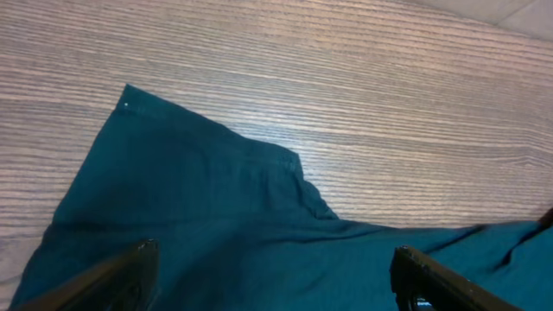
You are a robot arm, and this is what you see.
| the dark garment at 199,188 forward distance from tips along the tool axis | 105 millimetres |
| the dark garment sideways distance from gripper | 57 millimetres left |
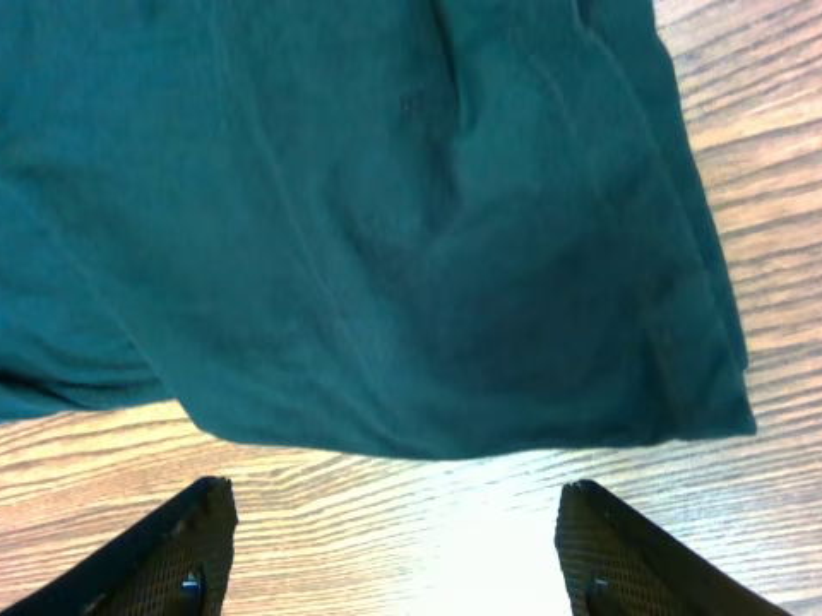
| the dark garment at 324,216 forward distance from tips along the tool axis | 122 millimetres |
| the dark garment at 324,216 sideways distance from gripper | 26 millimetres left |
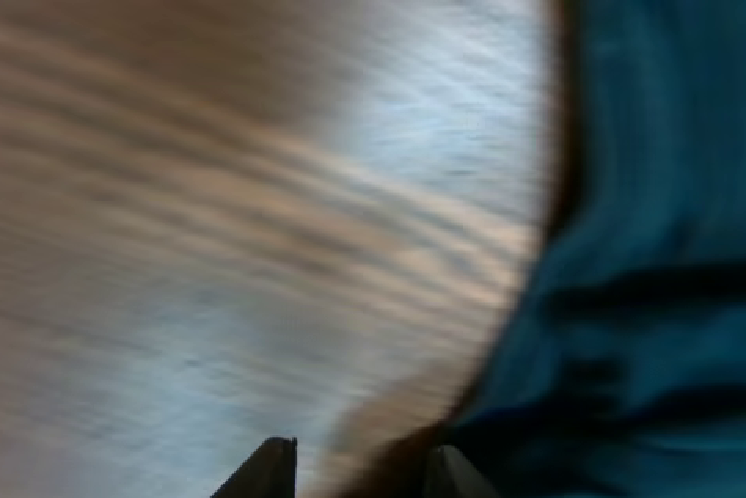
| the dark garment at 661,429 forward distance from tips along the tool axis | 48 millimetres |
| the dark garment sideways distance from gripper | 91 millimetres right |
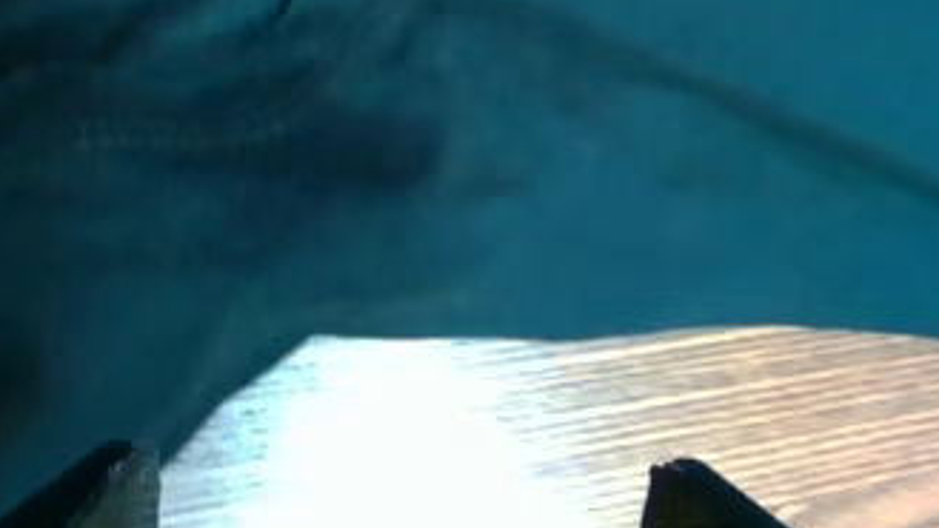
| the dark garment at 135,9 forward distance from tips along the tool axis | 76 millimetres |
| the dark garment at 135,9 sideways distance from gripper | 44 millimetres left |
